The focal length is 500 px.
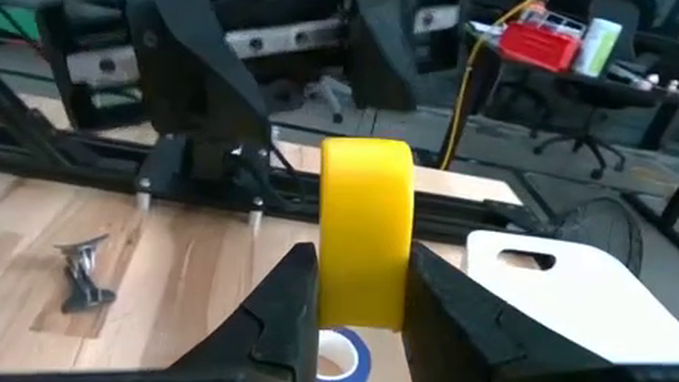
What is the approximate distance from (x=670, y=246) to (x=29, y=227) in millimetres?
3072

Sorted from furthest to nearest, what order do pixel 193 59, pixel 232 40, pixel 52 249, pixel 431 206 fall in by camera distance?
pixel 431 206, pixel 52 249, pixel 232 40, pixel 193 59

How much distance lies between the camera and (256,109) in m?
0.16

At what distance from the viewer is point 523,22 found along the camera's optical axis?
208.4 cm

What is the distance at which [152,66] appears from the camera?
0.19 meters

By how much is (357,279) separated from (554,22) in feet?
7.57

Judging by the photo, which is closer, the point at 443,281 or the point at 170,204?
the point at 443,281

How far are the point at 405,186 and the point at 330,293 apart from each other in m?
0.03

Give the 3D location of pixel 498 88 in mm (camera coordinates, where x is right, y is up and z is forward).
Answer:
(1127, 730, 3538)

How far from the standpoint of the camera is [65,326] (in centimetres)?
32.5

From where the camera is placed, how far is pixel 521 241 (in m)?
0.43

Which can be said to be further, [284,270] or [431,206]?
[431,206]

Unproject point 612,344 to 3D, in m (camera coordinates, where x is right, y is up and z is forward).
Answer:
(0.213, -0.120, 0.398)

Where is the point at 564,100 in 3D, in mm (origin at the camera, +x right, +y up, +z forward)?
(1579, 637, 3520)

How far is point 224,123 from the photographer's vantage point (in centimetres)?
17.5

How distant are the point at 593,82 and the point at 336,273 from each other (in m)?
2.30

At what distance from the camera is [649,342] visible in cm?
37.3

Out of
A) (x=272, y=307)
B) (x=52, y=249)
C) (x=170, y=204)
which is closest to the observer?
(x=272, y=307)

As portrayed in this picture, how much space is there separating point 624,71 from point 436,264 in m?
2.47

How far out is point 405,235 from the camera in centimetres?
9.7

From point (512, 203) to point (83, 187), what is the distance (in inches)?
19.26

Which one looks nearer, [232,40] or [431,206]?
[232,40]

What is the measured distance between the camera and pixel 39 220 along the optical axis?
1.337ft
